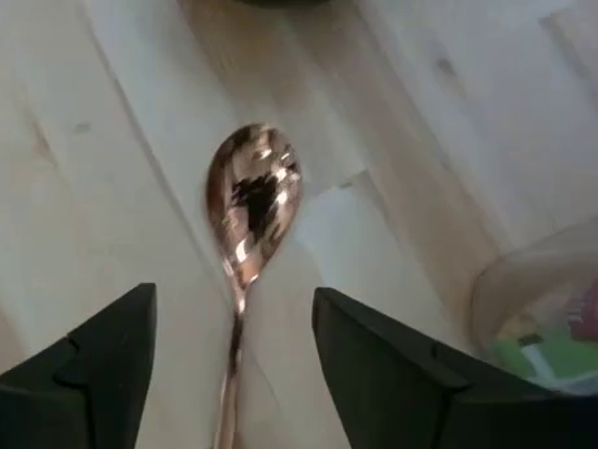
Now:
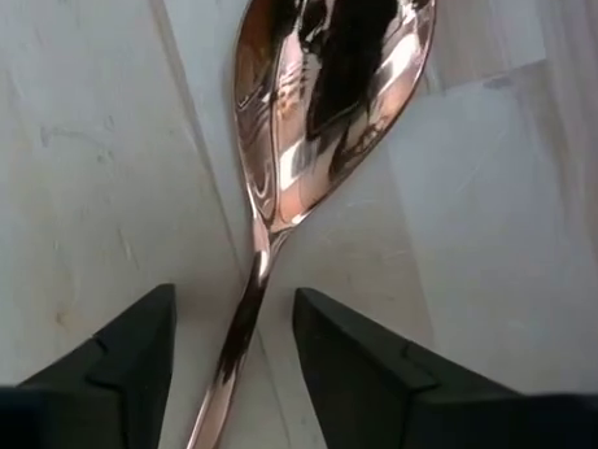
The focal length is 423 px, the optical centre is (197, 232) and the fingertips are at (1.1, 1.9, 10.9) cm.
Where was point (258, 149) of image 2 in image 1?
[229, 246]
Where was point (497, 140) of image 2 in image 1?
[352, 214]
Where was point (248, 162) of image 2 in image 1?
[224, 250]
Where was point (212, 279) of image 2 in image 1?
[212, 317]
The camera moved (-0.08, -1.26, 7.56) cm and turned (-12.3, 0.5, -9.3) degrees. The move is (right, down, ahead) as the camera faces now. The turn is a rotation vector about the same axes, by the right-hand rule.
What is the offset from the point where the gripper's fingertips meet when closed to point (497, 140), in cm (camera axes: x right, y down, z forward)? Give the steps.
Match in image 1: (352, 214)
Lens distortion: small
Without the rotation = (352, 214) rotated by (12.3, -0.5, 9.3) degrees = (360, 147)
Parallax in x = 360 - 497 = -137 px
Pixels from centre = 360 - 197 = 163 px
Depth = (focal length * move right - pixels from centre * move ahead) / parallax = (423 * (-0.08) - 163 * 7.56) / (-137) = (-33.84 - 1232.28) / (-137) = -1266.12 / (-137) = 9.2 cm
Right of the camera = (x - centre x) * depth / focal length = (497 - 197) * 9.2 / 423 = 6.5 cm
Down from the camera = (y - centre y) * depth / focal length = (140 - 232) * 9.2 / 423 = -2.0 cm
From the fingertips = (right, down, depth) - fingertips = (6.5, -2.0, 9.2) - (1.1, 1.9, 10.9) = (5.4, -3.9, -1.7) cm
Would the fingertips close on that exact spot? no
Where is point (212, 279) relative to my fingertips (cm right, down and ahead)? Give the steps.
Match in image 1: (212, 317)
Lens distortion: small
Without the rotation = (212, 317) rotated by (12.3, -0.5, 9.3) degrees = (202, 226)
Parallax in y = 226 - 279 = -53 px
Pixels from centre = 226 - 232 = -6 px
Depth = (focal length * move down - pixels from centre * move ahead) / parallax = (423 * (-1.26) - (-6) * 7.56) / (-53) = (-532.98 - (-45.36)) / (-53) = -487.62 / (-53) = 9.2 cm
Right of the camera = (x - centre x) * depth / focal length = (212 - 197) * 9.2 / 423 = 0.3 cm
Down from the camera = (y - centre y) * depth / focal length = (279 - 232) * 9.2 / 423 = 1.0 cm
From the fingertips = (right, down, depth) - fingertips = (0.3, 1.0, 9.2) - (1.1, 1.9, 10.9) = (-0.8, -0.9, -1.7) cm
Would the fingertips close on that exact spot? maybe
